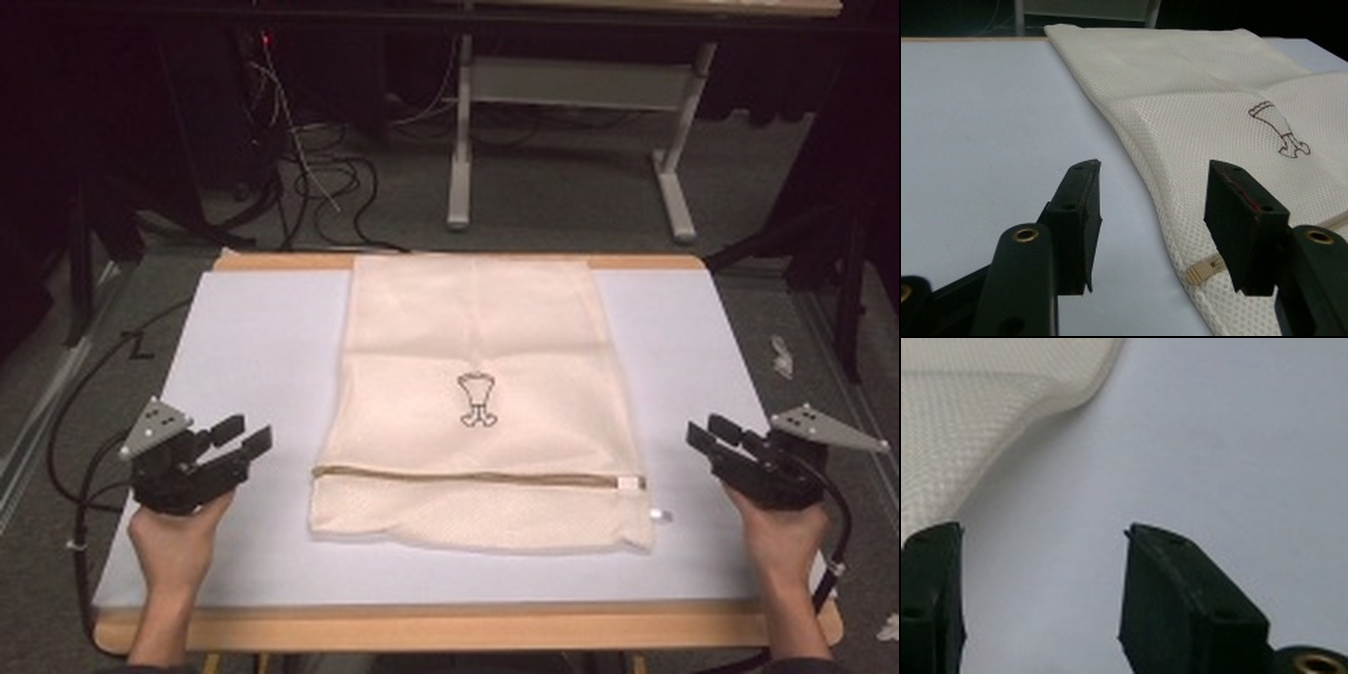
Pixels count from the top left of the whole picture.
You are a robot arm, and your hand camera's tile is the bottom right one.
Estimate how far the surface at (1160, 370) lies from the surface at (1024, 507) in the physical scene. (Unit: inches) Number only.
4.9
I want to know how far the surface at (985, 595) is from the surface at (1098, 656). (Unit: inches) Number only.
2.0
how far away is the surface at (1288, 531) from the surface at (1150, 581)
(Unit: inches) Number only.
6.2
